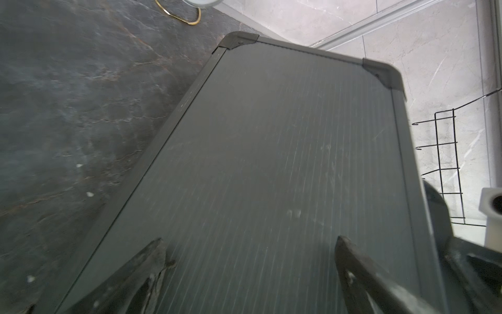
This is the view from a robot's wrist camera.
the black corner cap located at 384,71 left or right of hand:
Right
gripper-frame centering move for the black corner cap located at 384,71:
5.3 in right, 3.0 in up
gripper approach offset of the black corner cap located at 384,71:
5.1 in
